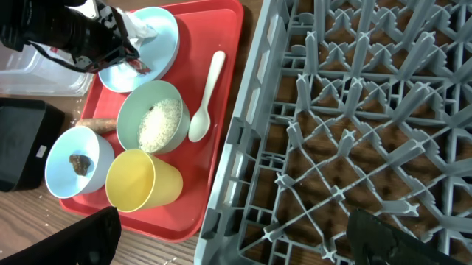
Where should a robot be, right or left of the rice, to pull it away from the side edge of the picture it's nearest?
Right.
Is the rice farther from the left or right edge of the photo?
Right.
